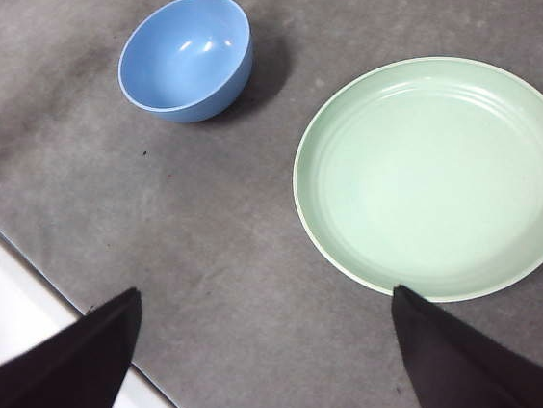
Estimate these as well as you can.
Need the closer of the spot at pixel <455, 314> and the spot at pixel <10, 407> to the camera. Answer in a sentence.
Between the spot at pixel <455, 314> and the spot at pixel <10, 407>, the one that comes first in depth is the spot at pixel <10, 407>.

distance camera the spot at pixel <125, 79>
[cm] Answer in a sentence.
The z-distance from the camera to the spot at pixel <125, 79> is 41.8 centimetres.

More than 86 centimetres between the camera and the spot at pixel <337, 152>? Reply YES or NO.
NO

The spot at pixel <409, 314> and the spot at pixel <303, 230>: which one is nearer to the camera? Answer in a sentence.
In this photo, of the spot at pixel <409, 314> and the spot at pixel <303, 230>, the one closer to the camera is the spot at pixel <409, 314>.

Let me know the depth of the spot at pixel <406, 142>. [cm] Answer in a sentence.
In this image, the depth of the spot at pixel <406, 142> is roughly 36.1 centimetres.

